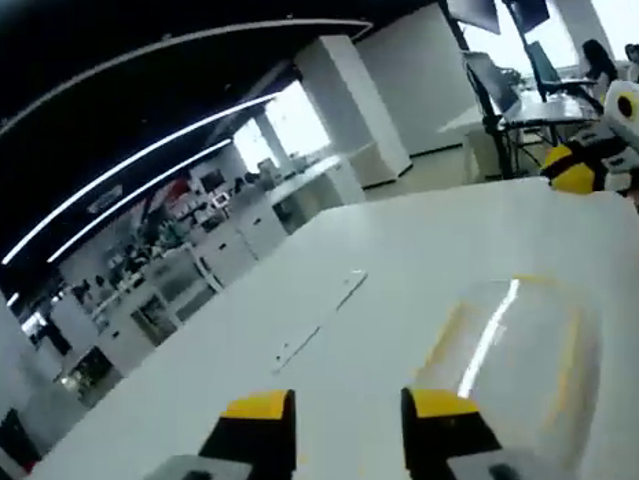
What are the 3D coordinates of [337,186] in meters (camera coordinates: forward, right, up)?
(3.113, 0.189, 0.582)

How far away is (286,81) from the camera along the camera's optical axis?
503.7cm

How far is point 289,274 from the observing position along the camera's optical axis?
0.860 m

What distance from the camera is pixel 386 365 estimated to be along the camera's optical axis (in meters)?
0.367

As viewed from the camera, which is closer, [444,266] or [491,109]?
[444,266]

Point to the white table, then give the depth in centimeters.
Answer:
(364, 244), 78.5 centimeters

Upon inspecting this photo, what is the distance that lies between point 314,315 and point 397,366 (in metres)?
0.257

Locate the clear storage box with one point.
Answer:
[511, 340]

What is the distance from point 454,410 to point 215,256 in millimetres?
2396

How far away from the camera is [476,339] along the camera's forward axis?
0.321m

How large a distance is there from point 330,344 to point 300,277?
1.137 feet

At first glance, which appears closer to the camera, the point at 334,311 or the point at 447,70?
the point at 334,311

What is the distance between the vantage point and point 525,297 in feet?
1.069

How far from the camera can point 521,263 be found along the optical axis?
1.276 ft

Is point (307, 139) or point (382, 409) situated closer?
point (382, 409)

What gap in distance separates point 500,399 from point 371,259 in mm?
476

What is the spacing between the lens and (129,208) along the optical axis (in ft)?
15.938

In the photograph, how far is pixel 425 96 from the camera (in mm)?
4284

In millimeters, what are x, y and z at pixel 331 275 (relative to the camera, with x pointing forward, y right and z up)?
(708, 30, -87)
